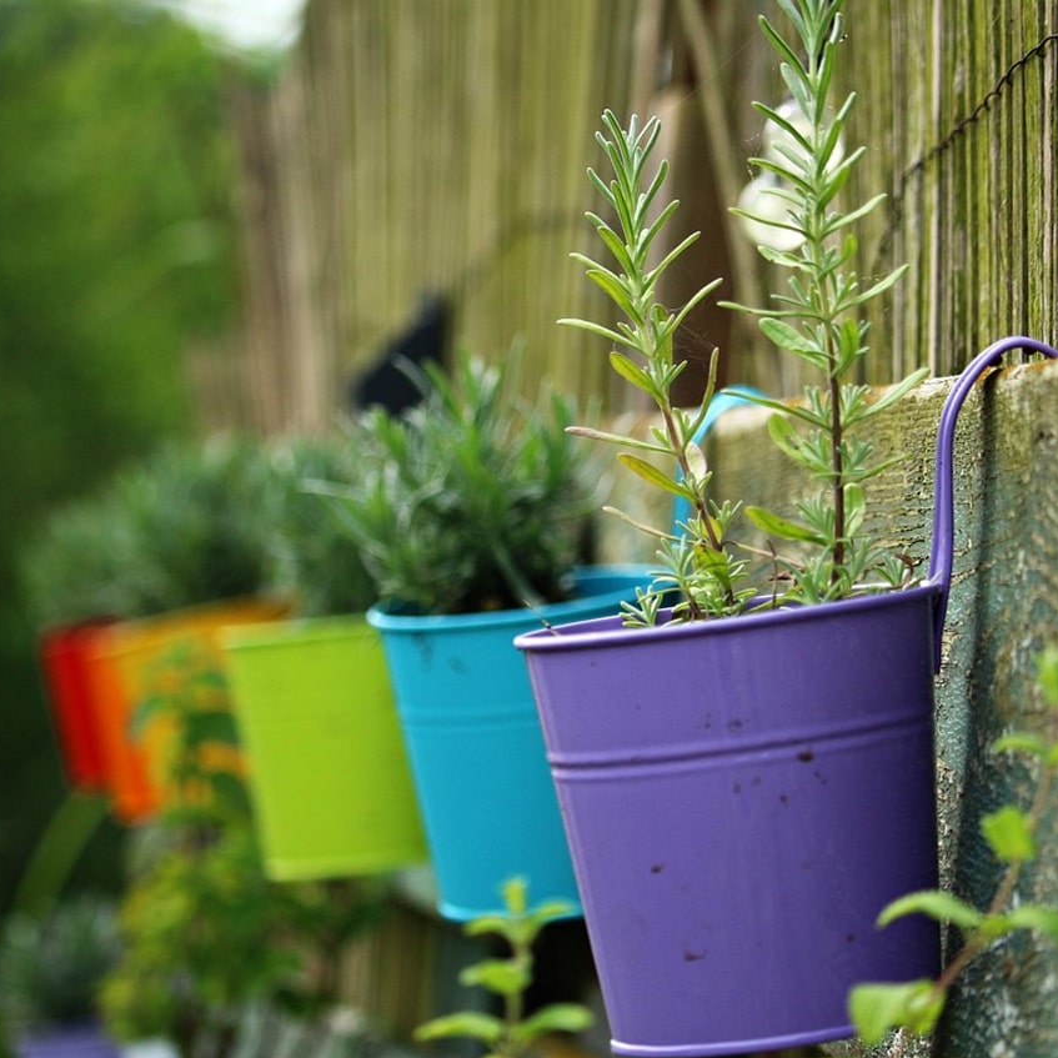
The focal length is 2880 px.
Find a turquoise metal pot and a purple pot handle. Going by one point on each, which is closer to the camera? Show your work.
Turquoise metal pot: pixel (487, 742), depth ≈ 111.2 cm
Purple pot handle: pixel (947, 470), depth ≈ 84.7 cm
Depths: 84.7 < 111.2
Answer: purple pot handle
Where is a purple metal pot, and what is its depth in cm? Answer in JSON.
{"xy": [752, 800], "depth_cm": 83.4}
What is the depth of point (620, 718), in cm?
83.9
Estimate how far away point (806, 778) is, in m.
0.83
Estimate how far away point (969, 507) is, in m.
0.89
